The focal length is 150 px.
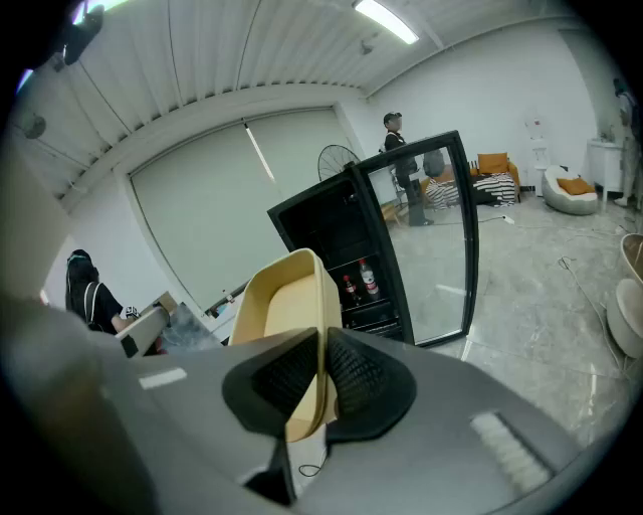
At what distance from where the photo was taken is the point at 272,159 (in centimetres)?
193.9

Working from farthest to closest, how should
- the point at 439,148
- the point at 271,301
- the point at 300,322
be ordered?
1. the point at 439,148
2. the point at 271,301
3. the point at 300,322

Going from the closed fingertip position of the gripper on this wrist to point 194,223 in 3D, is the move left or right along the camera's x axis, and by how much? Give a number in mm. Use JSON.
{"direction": "left", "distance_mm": 1606}

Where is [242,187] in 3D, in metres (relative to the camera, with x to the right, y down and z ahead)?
(-1.103, -0.878, 1.785)

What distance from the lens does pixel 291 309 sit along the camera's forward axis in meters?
0.18

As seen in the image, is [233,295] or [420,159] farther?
[233,295]

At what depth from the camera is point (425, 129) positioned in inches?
83.62

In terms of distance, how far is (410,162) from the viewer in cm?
39.8

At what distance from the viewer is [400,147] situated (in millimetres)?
369

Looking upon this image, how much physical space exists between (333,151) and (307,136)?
4.263 ft

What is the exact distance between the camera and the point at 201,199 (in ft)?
5.00

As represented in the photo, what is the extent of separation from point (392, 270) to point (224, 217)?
2000 millimetres

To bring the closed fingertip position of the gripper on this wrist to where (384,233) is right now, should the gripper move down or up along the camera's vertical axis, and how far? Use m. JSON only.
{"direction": "up", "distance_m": 0.120}

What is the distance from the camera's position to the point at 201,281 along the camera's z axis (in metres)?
1.60

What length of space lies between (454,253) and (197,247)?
2.36 meters

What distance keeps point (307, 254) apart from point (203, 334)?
2.17m

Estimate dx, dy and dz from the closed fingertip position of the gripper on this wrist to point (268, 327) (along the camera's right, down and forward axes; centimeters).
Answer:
(-6.9, 4.6, 7.9)

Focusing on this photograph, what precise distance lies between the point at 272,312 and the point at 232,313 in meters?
1.96

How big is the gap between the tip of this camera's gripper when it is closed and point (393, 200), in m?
0.49

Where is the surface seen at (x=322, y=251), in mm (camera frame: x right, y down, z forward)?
(-21, -10, 929)

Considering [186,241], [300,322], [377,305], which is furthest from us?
[186,241]

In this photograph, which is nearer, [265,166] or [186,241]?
[186,241]

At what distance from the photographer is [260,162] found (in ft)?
6.09

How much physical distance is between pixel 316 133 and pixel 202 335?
346.3cm

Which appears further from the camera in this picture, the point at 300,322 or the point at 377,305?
the point at 377,305

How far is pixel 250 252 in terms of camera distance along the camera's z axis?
192.2 cm

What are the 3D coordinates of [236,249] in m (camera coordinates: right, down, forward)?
(-1.164, -0.046, 1.824)
